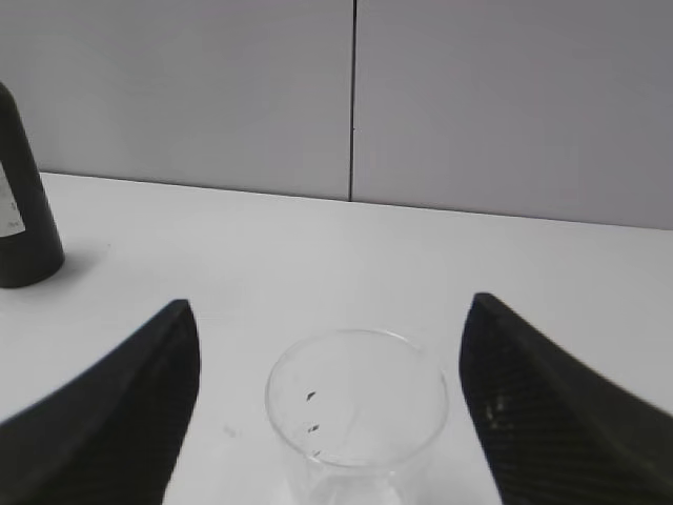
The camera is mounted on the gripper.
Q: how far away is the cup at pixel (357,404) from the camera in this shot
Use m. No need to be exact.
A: 0.31 metres
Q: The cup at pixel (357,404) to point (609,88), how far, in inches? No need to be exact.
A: 13 inches
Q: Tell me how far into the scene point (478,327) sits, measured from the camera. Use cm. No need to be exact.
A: 11 centimetres
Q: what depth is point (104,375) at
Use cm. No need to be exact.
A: 8 centimetres
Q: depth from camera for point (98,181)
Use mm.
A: 564 millimetres
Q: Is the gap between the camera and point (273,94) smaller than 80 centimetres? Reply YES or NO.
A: YES
